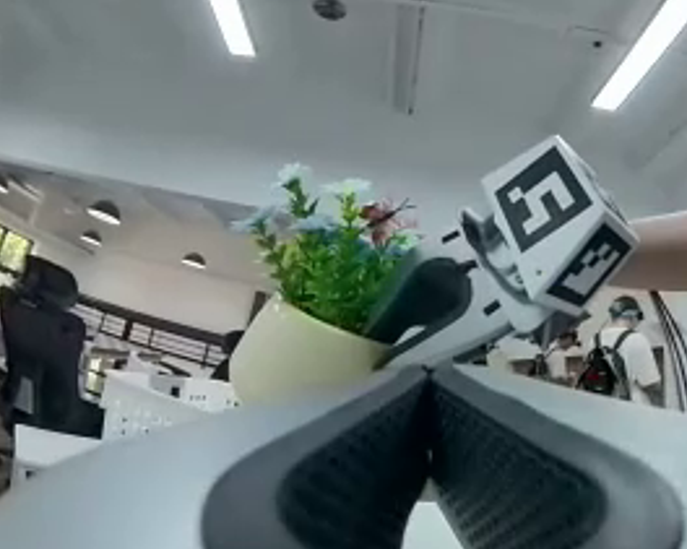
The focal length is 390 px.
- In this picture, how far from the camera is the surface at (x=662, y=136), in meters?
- 2.715 meters.
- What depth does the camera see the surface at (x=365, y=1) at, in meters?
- 2.545 meters.
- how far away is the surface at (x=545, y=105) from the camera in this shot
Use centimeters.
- 302.2 centimeters.
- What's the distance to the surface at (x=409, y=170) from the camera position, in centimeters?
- 344.9 centimeters.
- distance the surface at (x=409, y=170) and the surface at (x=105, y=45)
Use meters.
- 3.834 meters.
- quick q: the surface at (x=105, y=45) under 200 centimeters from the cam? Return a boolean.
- False
